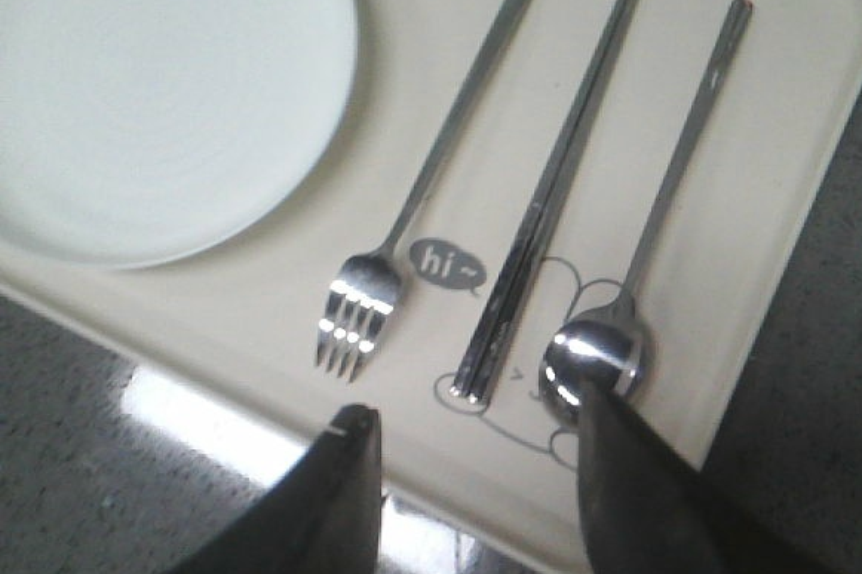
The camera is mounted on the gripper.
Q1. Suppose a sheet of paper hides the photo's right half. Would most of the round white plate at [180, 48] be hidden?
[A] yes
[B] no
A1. [B]

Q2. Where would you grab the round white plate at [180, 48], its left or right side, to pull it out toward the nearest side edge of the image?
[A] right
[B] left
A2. [B]

